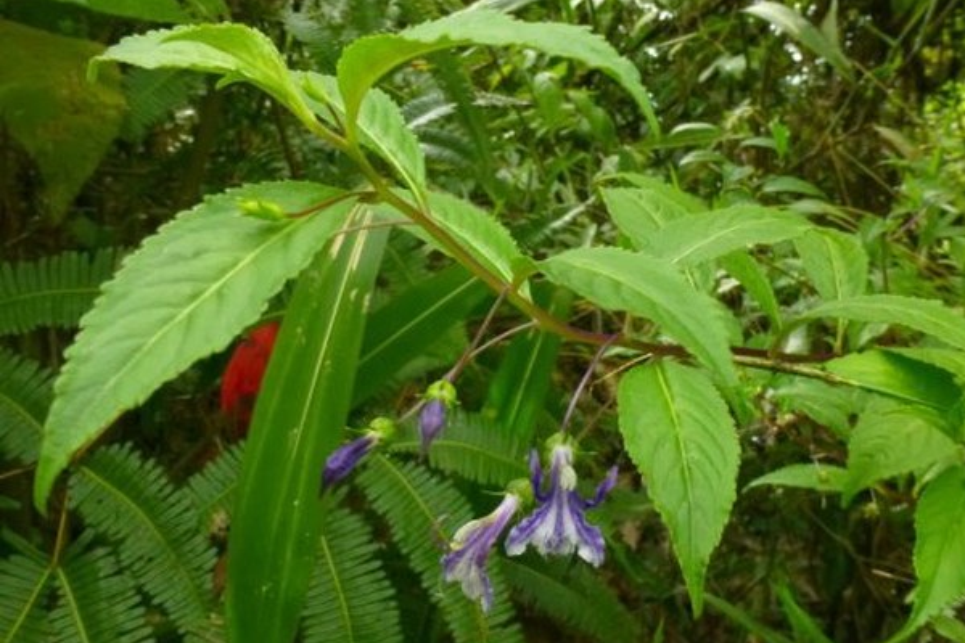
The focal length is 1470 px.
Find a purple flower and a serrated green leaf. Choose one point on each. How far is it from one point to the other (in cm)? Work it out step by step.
Purple flower: at (560, 513), depth ≈ 43.2 cm
Serrated green leaf: at (177, 307), depth ≈ 37.5 cm
Gap in the image plane ≈ 11.6 cm
Depth gap = 43.2 − 37.5 = 5.7 cm
Straight-line distance = √(gap in the image plane² + depth gap²) = √(11.6² + 5.7²) = 12.9 cm
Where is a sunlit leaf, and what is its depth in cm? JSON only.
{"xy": [681, 457], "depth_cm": 40.4}
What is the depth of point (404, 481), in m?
0.646
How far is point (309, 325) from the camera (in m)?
0.509
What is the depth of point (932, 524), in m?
0.455
